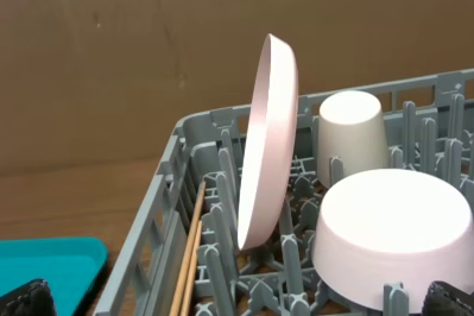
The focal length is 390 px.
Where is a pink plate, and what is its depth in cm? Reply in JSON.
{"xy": [270, 141], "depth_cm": 25.3}
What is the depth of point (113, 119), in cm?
63.5
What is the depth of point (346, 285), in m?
0.252
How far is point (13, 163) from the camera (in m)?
0.693
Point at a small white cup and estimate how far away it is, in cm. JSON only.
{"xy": [352, 126], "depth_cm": 34.9}
